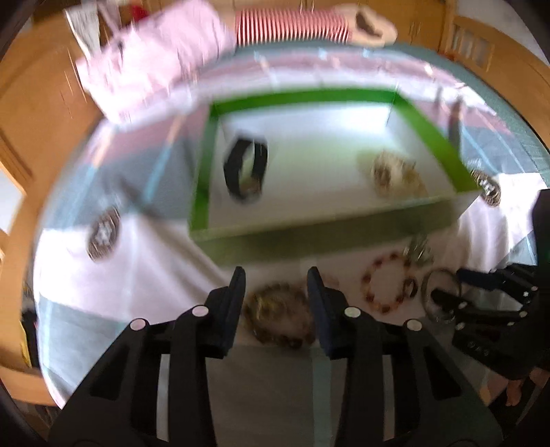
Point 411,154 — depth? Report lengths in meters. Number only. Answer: 0.25
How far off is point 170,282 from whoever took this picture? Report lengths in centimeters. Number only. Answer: 19
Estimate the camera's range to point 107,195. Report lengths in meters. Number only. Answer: 0.27
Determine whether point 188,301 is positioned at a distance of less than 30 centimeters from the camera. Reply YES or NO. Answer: YES
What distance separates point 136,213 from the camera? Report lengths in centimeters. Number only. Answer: 23
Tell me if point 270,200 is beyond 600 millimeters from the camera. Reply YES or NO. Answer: NO
